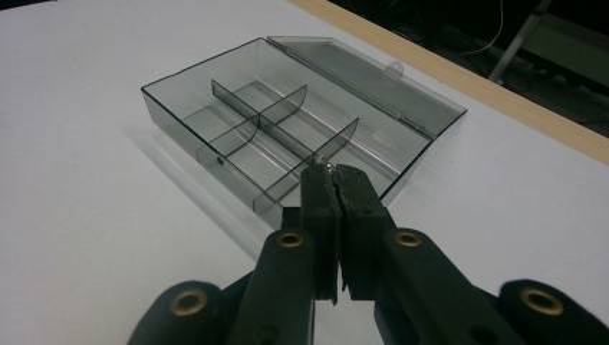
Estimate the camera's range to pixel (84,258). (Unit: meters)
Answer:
0.190 meters.
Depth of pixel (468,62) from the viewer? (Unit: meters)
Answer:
1.644 meters.
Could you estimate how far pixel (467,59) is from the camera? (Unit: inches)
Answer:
65.7 inches.
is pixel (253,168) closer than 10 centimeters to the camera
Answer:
No.
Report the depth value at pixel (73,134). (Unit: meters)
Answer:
0.250 meters.
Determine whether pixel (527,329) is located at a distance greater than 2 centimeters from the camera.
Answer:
Yes.
